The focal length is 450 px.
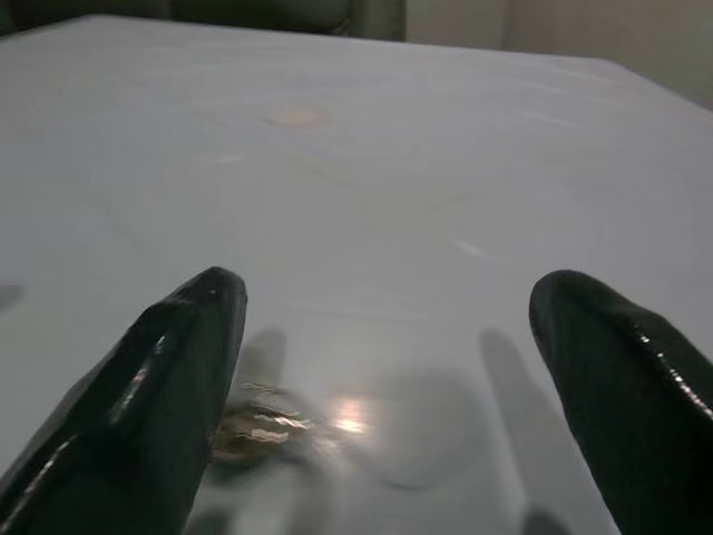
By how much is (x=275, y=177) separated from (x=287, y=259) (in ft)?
0.309

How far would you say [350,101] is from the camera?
1.476ft

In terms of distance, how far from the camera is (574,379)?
84mm

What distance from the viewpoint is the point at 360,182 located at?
0.295 meters

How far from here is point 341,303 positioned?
0.191 metres

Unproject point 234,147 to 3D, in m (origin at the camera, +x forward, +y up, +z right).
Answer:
(0.331, 0.084, -0.088)

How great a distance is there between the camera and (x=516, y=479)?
13.0 centimetres

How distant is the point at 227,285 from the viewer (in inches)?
3.60

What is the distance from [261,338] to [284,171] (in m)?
0.159

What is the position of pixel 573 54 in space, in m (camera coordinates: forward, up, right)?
(1.016, 0.468, 0.489)

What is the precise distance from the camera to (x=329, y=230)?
0.243m

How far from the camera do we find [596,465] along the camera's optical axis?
0.252 feet

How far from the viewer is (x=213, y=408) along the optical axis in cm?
7.9

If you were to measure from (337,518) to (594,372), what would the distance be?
0.078 m

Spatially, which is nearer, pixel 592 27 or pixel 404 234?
pixel 404 234

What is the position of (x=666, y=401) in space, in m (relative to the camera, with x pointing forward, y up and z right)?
(0.062, -0.019, 0.043)

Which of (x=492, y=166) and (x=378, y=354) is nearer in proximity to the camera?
(x=378, y=354)

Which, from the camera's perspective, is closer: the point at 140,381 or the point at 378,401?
the point at 140,381

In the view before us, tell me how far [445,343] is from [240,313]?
0.327 feet

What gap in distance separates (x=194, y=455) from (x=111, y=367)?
0.020m

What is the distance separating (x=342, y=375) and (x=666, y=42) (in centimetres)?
104.9

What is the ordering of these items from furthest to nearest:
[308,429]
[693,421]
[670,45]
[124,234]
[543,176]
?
1. [670,45]
2. [543,176]
3. [124,234]
4. [308,429]
5. [693,421]

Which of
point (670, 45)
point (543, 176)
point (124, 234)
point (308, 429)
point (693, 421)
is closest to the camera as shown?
point (693, 421)
